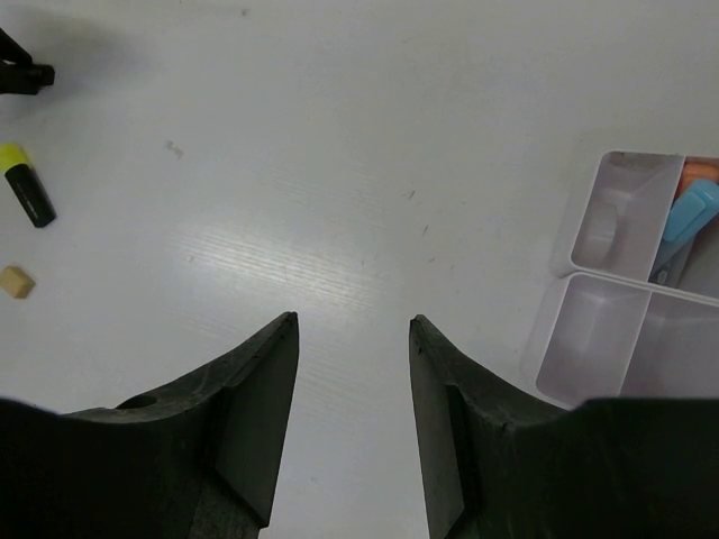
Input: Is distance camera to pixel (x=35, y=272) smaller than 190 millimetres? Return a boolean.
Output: false
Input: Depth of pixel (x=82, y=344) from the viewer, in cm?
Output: about 46.3 centimetres
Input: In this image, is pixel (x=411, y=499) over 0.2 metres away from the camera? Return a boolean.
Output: true
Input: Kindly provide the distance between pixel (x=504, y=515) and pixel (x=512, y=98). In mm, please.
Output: about 421 millimetres
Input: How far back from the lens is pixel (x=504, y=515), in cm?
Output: about 5.5 centimetres
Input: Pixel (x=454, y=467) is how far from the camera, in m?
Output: about 0.071 metres
